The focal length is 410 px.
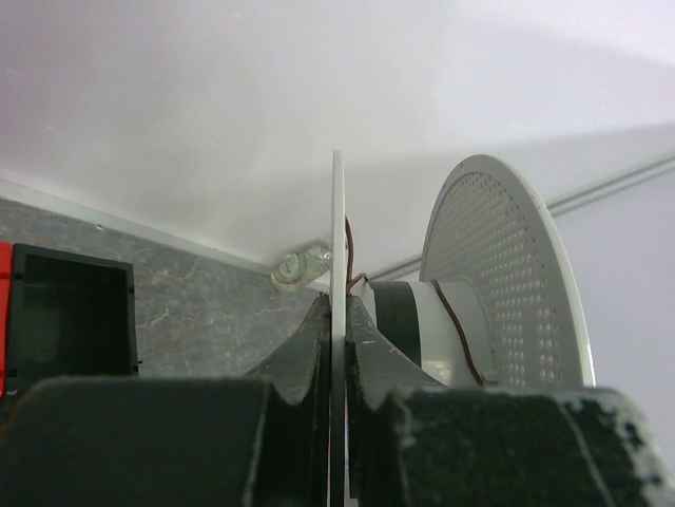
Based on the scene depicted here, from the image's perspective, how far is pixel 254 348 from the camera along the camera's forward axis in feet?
2.355

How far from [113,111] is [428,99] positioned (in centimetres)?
36.3

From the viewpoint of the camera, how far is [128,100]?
43.0 centimetres

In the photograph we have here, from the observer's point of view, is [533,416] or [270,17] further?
[270,17]

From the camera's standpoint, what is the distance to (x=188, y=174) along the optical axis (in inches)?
21.85

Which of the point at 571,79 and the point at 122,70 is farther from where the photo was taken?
the point at 571,79

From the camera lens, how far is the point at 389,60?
449 millimetres

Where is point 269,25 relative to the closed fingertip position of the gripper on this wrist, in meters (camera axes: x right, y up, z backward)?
(-0.068, 0.234, -0.237)

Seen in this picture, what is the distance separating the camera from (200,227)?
681 mm

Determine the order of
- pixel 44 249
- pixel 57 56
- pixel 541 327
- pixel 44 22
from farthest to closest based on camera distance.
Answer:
pixel 44 249 > pixel 57 56 > pixel 44 22 > pixel 541 327

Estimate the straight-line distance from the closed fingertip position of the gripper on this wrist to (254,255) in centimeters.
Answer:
67.7

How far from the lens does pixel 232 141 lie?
514mm

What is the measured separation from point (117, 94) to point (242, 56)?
0.445 feet

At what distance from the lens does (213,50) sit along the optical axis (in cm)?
39.7

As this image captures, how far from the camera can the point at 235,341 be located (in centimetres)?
68.7

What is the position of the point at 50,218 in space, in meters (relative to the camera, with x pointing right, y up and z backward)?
(-0.364, 0.045, -0.506)

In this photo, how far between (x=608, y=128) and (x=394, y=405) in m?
0.759

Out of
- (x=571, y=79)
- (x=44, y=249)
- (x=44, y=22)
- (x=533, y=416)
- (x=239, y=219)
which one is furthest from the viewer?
(x=239, y=219)

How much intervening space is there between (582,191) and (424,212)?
0.326 metres

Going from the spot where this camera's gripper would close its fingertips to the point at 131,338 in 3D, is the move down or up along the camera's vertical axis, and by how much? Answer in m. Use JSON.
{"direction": "down", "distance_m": 0.073}

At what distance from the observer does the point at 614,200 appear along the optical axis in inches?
31.07

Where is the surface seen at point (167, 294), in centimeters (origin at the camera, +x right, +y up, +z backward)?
(-26.1, -5.9, -60.8)

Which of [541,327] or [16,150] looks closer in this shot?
[541,327]

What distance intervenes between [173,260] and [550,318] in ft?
2.022

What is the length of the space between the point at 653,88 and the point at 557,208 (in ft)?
1.003

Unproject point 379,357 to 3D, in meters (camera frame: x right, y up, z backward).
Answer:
(0.008, -0.023, -0.091)

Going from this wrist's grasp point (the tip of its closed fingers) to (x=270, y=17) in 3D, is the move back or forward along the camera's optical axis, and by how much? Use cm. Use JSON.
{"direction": "forward", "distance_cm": 22.9}
